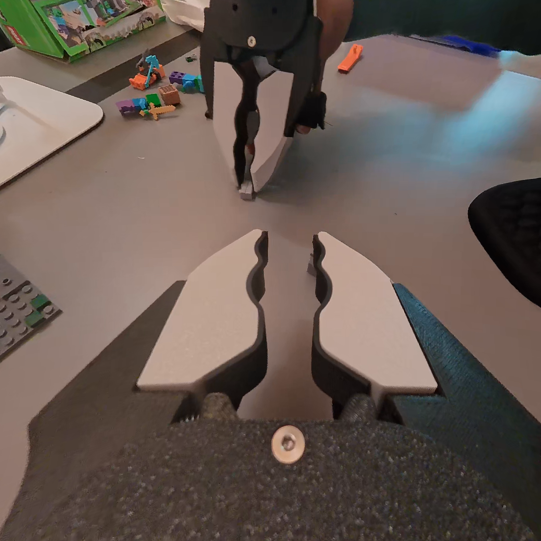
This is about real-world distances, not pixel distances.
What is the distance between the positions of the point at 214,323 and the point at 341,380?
0.121ft

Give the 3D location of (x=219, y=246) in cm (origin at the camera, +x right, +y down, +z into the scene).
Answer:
(-3.9, -2.0, 21.8)

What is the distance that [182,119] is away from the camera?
0.991 feet

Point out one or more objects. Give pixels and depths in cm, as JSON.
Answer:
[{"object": "orange brick separator", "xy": [350, 58], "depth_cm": 36.5}]

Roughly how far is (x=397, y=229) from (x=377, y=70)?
0.29 meters

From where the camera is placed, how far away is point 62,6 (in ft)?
1.08

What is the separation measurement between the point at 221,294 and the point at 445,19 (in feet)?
0.93

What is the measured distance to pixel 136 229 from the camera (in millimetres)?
227

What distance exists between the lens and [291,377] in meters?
0.17

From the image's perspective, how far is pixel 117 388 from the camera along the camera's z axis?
0.07 m

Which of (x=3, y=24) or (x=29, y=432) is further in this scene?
(x=3, y=24)

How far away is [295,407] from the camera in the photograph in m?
0.16

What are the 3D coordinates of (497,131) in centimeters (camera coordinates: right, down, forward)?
(26.7, -16.4, 29.3)

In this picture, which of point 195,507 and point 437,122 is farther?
point 437,122

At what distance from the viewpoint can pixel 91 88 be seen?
332 mm

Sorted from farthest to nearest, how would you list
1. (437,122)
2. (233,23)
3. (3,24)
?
(3,24) > (437,122) > (233,23)

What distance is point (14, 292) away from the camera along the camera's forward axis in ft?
0.64

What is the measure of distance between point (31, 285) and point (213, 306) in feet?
0.60
